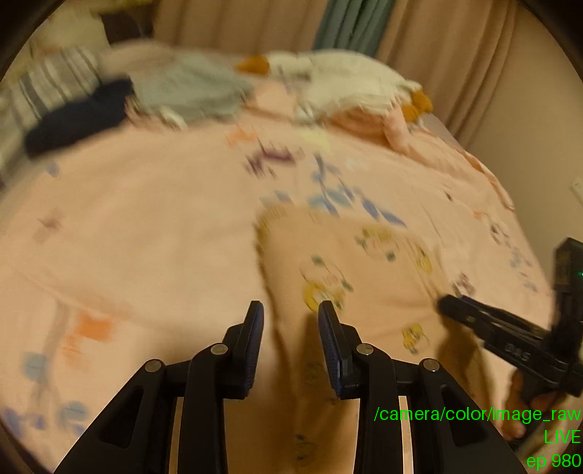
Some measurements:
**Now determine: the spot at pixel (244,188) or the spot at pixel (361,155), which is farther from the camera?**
the spot at pixel (361,155)

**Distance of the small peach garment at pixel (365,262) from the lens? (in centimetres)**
around 18.3 cm

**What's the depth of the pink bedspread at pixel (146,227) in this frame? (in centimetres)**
around 20.1 cm

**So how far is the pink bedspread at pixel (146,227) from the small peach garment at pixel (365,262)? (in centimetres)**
around 21.9 cm

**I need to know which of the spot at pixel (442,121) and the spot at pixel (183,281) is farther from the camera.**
the spot at pixel (442,121)

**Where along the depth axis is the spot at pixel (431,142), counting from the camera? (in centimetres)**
around 55.1 cm

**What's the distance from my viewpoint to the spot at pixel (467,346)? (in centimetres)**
around 14.0 cm

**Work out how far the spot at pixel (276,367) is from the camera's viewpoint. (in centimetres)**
around 14.5 cm

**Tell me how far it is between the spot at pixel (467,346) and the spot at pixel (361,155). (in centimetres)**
around 41.1 cm

